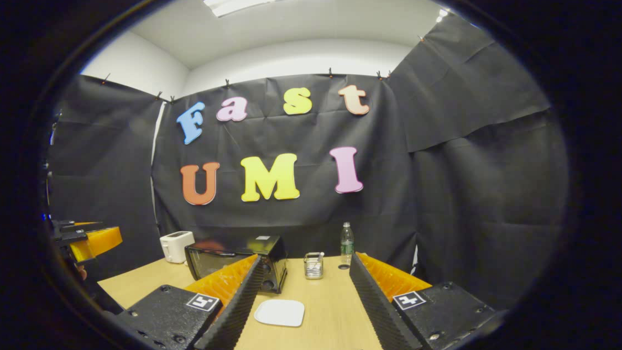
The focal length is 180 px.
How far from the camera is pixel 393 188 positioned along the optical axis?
998 millimetres

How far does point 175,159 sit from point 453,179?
164.9 cm

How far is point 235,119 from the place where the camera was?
1.04 m

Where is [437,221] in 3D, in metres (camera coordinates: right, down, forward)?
(0.714, 0.279, 0.784)

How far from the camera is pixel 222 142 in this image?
39.35 inches

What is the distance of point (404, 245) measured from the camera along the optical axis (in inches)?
37.25

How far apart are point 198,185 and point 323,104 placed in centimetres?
98.8

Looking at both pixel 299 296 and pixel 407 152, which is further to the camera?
pixel 407 152

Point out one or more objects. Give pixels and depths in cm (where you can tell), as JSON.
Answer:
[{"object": "wire holder", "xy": [313, 265]}, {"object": "empty white plate", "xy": [279, 313], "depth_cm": 36.6}, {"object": "oven", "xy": [225, 261], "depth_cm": 48.3}, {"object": "plastic bottle", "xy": [347, 243], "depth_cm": 77.0}]

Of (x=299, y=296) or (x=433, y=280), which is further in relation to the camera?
(x=433, y=280)

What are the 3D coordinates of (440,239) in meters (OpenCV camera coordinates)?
(0.729, 0.384, 0.729)

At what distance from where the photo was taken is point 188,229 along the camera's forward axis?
0.88m

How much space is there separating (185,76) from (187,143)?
1.20 m

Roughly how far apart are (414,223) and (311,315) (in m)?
0.90

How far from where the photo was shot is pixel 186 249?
0.49 meters

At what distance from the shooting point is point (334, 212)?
3.213ft

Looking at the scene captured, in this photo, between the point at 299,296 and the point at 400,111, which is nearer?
the point at 299,296

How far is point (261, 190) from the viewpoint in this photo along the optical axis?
97.8 centimetres
